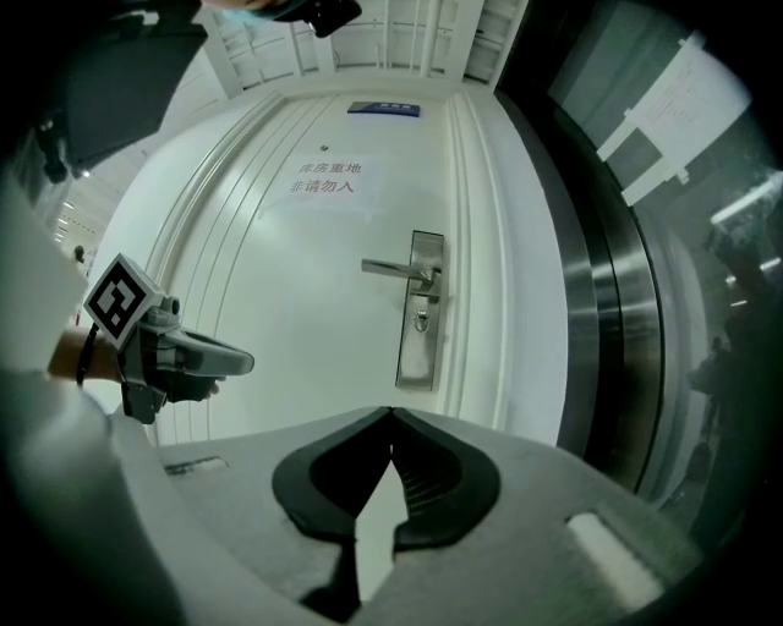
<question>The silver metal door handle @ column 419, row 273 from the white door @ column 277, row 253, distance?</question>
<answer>33.0 cm</answer>
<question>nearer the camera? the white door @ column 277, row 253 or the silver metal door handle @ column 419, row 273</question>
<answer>the silver metal door handle</answer>
